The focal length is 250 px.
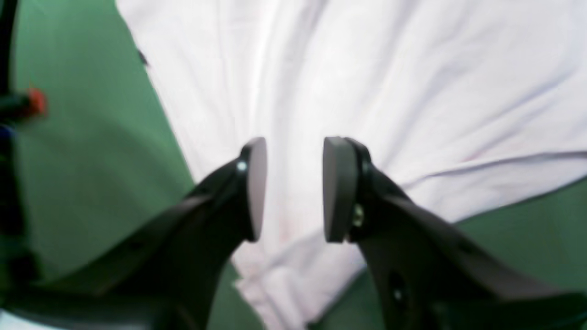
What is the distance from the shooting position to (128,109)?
0.939 feet

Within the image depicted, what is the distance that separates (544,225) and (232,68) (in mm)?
326

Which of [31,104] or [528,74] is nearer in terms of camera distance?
[528,74]

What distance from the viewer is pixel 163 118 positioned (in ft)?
0.92

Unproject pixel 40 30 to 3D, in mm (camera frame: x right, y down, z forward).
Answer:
(-326, -173, 307)

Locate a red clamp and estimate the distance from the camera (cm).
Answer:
[35, 101], 31.0 cm

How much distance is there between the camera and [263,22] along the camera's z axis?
0.863ft

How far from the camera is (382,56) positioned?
9.49 inches

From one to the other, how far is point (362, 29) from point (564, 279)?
285 millimetres

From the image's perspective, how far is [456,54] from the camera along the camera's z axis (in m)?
0.23

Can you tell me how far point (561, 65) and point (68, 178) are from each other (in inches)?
20.82

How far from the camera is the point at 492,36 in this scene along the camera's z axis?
22.5 centimetres

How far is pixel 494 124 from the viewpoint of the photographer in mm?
218

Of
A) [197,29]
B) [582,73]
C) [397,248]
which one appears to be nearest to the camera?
[397,248]

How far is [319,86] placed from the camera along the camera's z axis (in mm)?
251

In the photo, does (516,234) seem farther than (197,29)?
No

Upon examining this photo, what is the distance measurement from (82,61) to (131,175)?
15.5cm

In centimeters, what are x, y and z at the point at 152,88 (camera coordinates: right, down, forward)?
(-16.6, -9.0, 28.2)
